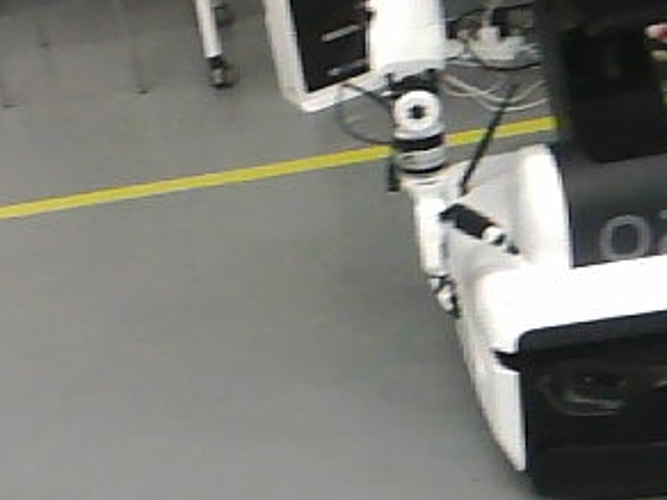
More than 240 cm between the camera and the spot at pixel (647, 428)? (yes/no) No
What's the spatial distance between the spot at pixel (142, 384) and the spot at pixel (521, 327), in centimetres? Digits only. 75.6
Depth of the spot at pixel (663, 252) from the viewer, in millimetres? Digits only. 1459
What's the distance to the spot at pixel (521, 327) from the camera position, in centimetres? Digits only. 141.3
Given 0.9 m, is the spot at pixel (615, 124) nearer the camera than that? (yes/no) No
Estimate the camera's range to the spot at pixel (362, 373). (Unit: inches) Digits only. 72.5
